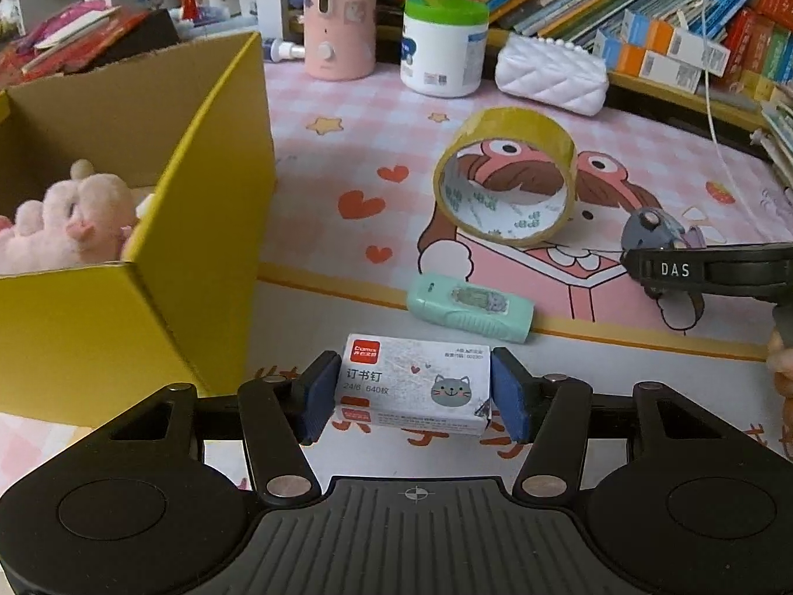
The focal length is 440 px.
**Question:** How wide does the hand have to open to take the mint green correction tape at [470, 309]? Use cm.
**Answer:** 2.6 cm

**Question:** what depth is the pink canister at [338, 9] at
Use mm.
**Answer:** 409 mm

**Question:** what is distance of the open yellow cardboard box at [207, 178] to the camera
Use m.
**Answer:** 0.163 m

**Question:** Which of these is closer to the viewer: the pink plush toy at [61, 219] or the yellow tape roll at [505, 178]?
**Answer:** the pink plush toy

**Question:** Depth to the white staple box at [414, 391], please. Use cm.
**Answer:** 13.4 cm

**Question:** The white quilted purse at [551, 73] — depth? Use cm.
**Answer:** 41.9 cm

